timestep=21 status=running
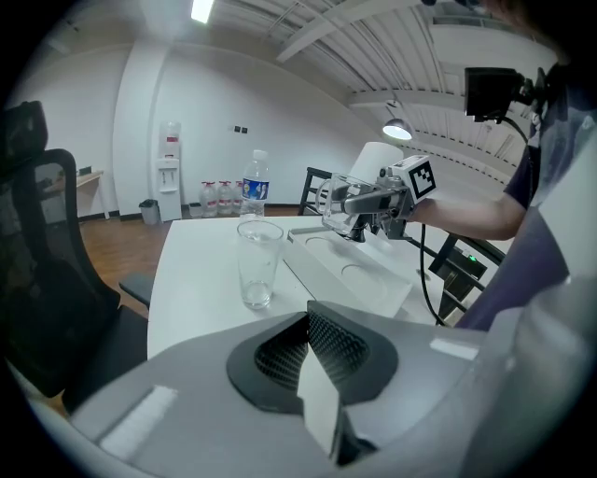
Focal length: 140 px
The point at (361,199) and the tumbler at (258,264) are 17.4 cm apart.
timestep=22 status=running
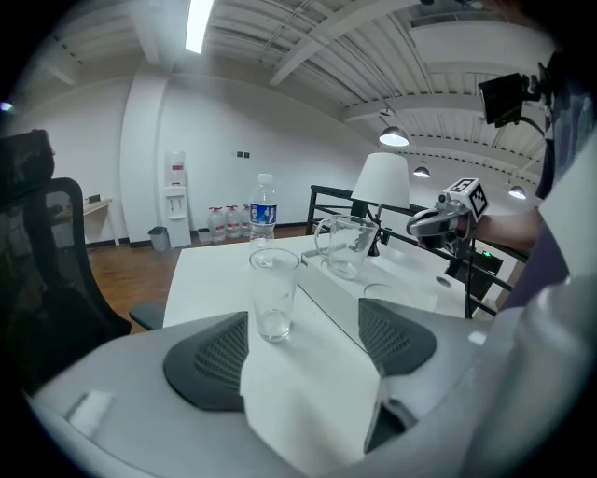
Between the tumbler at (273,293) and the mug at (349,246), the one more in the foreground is the tumbler.
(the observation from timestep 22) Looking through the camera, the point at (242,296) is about 25.1 cm away.
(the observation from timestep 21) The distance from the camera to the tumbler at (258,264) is 16.2 cm.
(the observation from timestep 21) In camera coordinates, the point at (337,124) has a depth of 241.3 cm.
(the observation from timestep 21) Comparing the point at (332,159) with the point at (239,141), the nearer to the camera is the point at (239,141).
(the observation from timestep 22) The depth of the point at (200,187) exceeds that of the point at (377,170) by 145.3 cm.
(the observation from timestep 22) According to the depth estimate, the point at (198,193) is 186.9 cm from the camera.
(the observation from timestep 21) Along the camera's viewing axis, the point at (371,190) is 22.6 cm out.
